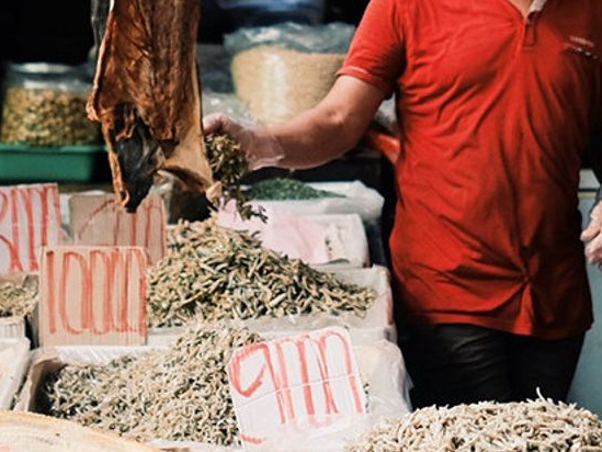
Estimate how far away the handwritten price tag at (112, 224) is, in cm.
269.9
